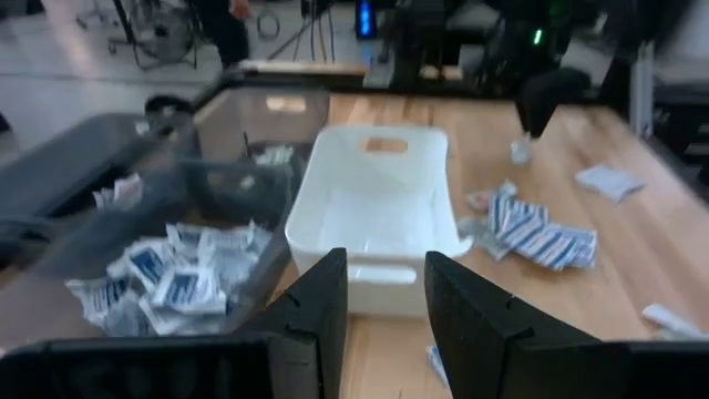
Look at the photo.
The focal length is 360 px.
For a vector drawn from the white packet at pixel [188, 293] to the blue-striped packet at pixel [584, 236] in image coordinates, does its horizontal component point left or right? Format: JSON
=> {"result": "right"}
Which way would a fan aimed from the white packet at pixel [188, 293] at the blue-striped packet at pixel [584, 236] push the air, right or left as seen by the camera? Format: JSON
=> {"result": "right"}
